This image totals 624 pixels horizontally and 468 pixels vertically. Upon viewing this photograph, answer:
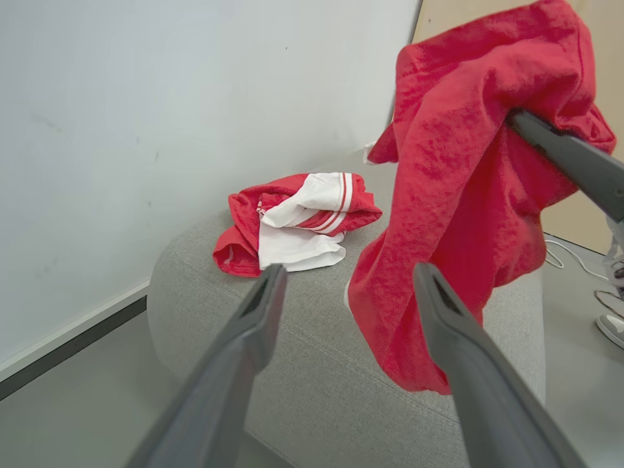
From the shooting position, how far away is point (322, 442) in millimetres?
368

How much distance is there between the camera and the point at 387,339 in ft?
0.60

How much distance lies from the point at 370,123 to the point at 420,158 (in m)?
1.40

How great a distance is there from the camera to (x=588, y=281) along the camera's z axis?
113.3 cm

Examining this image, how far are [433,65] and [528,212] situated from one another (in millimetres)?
108

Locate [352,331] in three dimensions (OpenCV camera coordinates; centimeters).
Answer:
(4.8, 11.3, 36.3)

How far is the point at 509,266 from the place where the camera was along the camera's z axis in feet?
0.57

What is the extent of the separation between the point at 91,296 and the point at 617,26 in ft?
5.37

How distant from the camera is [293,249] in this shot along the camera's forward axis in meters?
0.44

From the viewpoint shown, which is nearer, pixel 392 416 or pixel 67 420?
pixel 392 416

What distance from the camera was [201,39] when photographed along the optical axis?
63.2 centimetres

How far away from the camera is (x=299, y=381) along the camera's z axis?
1.182ft

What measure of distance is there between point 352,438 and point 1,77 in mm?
618

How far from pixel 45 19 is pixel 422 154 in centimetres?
54.3

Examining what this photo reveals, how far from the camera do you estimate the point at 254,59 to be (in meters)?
0.76

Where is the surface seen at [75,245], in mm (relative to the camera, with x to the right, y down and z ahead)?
(-417, 21, 590)

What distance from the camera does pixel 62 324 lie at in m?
0.62

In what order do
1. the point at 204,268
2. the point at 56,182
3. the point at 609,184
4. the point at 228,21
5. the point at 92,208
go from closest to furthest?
the point at 609,184 → the point at 204,268 → the point at 56,182 → the point at 92,208 → the point at 228,21

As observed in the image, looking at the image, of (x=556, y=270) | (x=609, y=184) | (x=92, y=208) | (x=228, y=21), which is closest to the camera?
(x=609, y=184)

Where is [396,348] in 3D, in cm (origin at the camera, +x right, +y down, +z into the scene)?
(5.0, 6.8, 18.2)

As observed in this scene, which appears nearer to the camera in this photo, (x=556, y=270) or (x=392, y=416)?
(x=392, y=416)

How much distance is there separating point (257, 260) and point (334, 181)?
0.516 ft

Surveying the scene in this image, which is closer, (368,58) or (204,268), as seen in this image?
(204,268)
